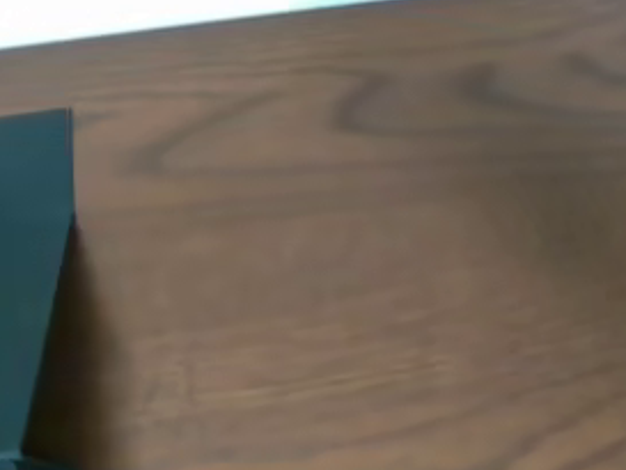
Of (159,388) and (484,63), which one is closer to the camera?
(159,388)

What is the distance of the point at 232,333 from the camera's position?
447mm

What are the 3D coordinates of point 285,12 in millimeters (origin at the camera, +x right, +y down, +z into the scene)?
(-18, -159, 543)

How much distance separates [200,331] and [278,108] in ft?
0.53

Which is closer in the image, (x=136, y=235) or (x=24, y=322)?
(x=24, y=322)

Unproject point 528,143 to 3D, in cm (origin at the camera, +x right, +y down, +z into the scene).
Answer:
(14.5, -6.1, 49.2)

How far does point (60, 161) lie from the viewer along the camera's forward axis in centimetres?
49.7

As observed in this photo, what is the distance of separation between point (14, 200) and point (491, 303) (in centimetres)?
30.6

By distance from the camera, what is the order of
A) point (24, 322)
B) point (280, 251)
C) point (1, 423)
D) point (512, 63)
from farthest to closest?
point (512, 63) → point (280, 251) → point (24, 322) → point (1, 423)

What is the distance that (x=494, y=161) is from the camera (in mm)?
488

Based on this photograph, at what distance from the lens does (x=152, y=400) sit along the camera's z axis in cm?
43.3

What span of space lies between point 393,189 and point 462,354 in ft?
0.38

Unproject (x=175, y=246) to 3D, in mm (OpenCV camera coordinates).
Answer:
(-85, 8, 472)

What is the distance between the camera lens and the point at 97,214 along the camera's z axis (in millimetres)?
483

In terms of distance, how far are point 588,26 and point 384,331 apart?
27.3 cm

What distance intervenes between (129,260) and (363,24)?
233mm

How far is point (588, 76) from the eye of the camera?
0.51 metres

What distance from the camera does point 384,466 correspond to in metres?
0.41

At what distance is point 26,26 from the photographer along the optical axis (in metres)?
0.54

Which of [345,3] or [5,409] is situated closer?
[5,409]

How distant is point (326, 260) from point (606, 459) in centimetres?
20.1

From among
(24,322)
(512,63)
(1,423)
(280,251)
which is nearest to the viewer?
(1,423)

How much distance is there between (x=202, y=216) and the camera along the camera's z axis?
479 mm
